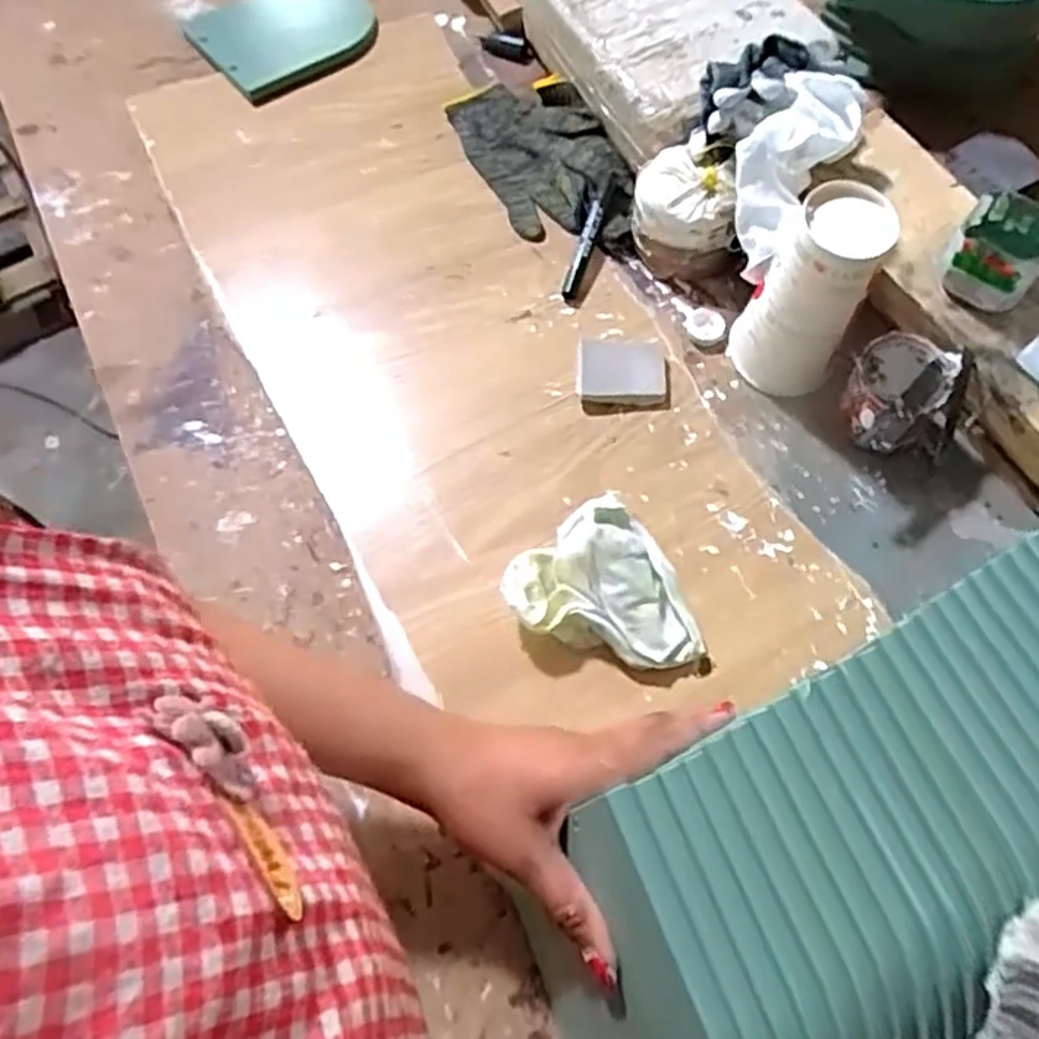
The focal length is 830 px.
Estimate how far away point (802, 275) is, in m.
0.570
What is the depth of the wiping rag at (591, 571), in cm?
54.9
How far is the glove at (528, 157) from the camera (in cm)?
76.2
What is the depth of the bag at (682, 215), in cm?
68.2
